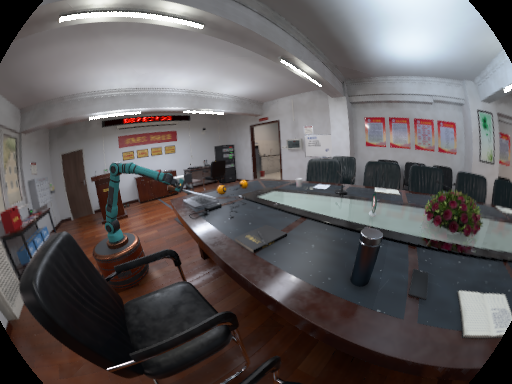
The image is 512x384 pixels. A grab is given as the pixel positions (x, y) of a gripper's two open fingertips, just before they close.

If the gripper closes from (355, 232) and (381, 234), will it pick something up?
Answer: No

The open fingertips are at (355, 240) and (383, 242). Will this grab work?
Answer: Yes

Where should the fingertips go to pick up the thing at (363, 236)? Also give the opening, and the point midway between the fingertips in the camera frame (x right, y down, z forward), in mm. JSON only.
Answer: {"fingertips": [[356, 239], [383, 245]], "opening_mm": 90, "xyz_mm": [334, 148, 413]}

